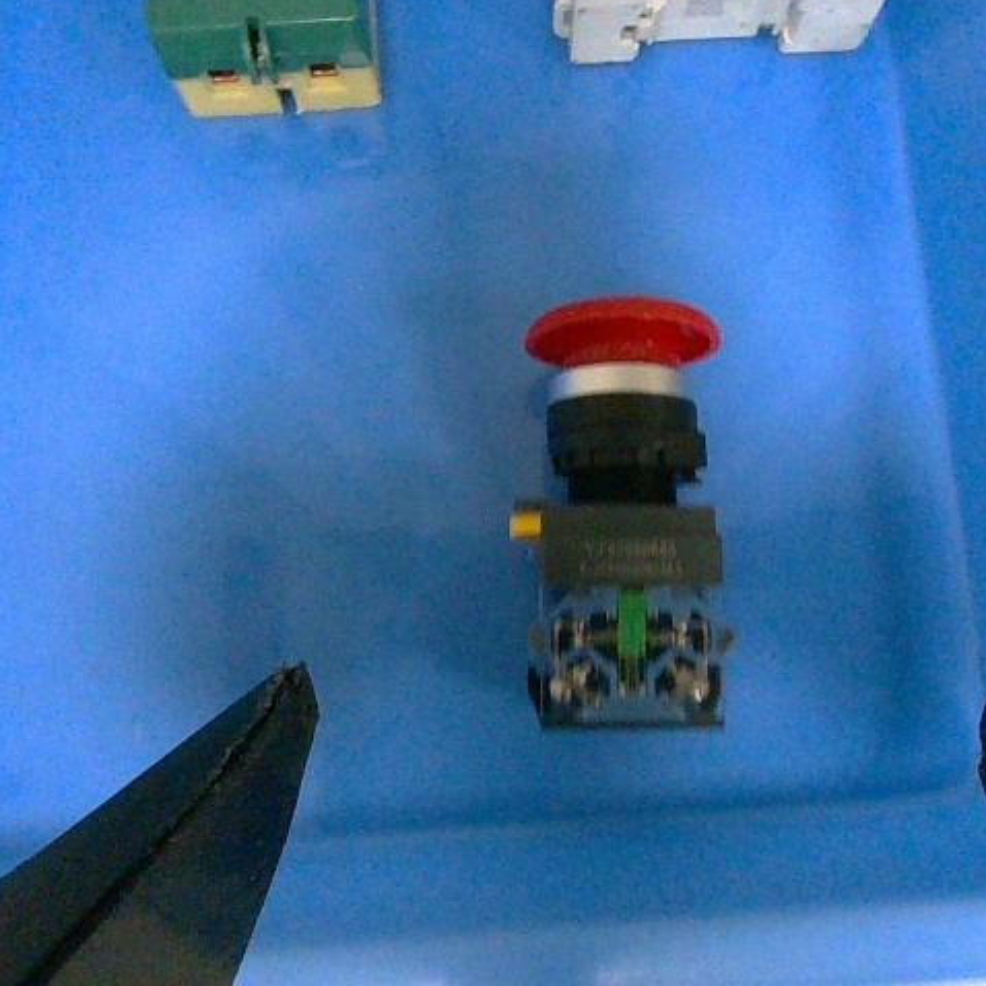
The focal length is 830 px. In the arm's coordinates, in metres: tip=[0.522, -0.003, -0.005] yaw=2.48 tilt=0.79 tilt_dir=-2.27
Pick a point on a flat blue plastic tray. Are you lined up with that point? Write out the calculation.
Flat blue plastic tray: pixel (110, 512)
Where the gripper would land if lowered vertically: (599, 690)
Gap right in the picture ≈ -0.102 m
Gap up in the picture ≈ 0.037 m
Picture right, in the arm's axes = (cos(yaw), sin(yaw)) = (cos(2.48), sin(2.48)) = (-0.789, 0.614)
Picture up, in the arm's axes = (-sin(yaw), cos(yaw)) = (-0.614, -0.789)
Move = gap right * picture right + gap up * picture up = -0.102 * (-0.789, 0.614) + 0.037 * (-0.614, -0.789) = (0.058, -0.092) m
New position = tip + move = (0.522, -0.003) + (0.058, -0.092) = (0.580, -0.095) m
Length of the move = sqrt(0.058^2 + (-0.092)^2) = 0.109 m
Lined up (within 0.02 m)? 0.109 >= 0.02, so no
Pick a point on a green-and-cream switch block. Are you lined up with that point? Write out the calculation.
Green-and-cream switch block: pixel (265, 40)
Where the gripper would land if lowered vertically: (599, 690)
Gap right in the picture ≈ -0.070 m
Gap up in the picture ≈ 0.129 m
Picture right, in the arm's axes = (cos(yaw), sin(yaw)) = (cos(2.48), sin(2.48)) = (-0.789, 0.614)
Picture up, in the arm's axes = (-sin(yaw), cos(yaw)) = (-0.614, -0.789)
Move = gap right * picture right + gap up * picture up = -0.070 * (-0.789, 0.614) + 0.129 * (-0.614, -0.789) = (-0.024, -0.145) m
New position = tip + move = (0.522, -0.003) + (-0.024, -0.145) = (0.498, -0.148) m
Length of the move = sqrt((-0.024)^2 + (-0.145)^2) = 0.147 m
Lined up (within 0.02 m)? 0.147 >= 0.02, so no
